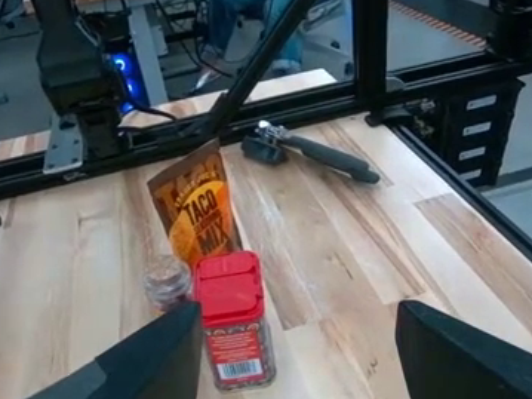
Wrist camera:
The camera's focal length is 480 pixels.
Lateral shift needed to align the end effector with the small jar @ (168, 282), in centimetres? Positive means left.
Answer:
+8.5
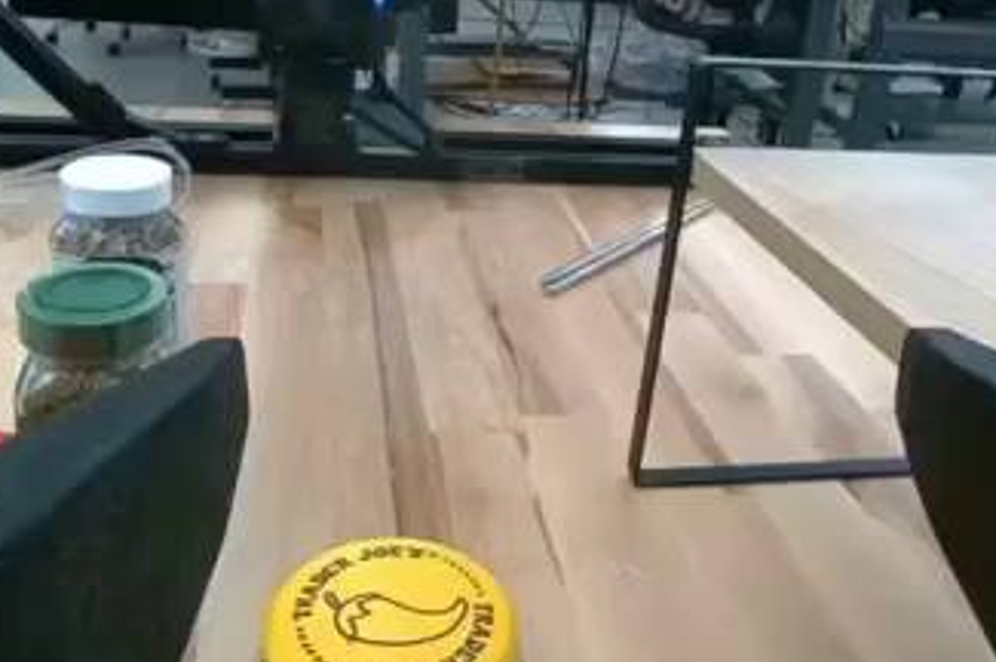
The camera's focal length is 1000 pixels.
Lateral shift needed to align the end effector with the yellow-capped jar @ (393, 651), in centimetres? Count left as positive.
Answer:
+2.7
